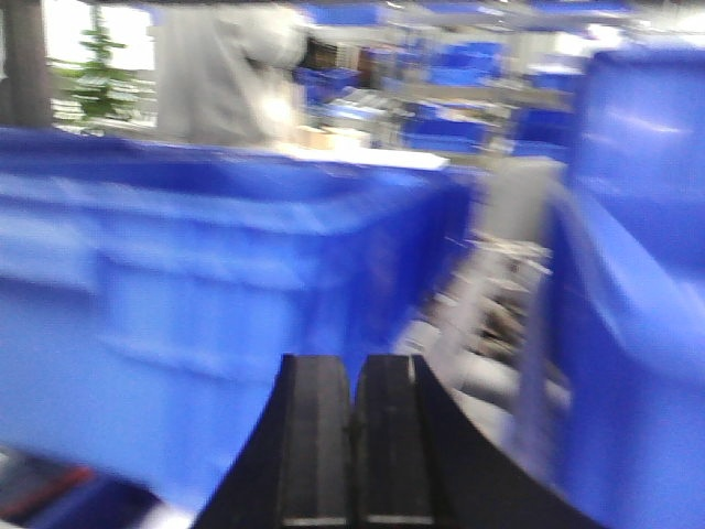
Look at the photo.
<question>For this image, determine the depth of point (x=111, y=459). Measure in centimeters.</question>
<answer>29.2</answer>
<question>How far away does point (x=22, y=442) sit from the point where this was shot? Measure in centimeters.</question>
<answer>32.0</answer>
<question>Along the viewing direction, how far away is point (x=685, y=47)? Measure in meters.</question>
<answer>0.532</answer>
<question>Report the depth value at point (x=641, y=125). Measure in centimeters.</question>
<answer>53.0</answer>
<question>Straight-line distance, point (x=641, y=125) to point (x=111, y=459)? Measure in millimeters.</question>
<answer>524</answer>
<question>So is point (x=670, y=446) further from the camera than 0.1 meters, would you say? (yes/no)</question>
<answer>yes</answer>
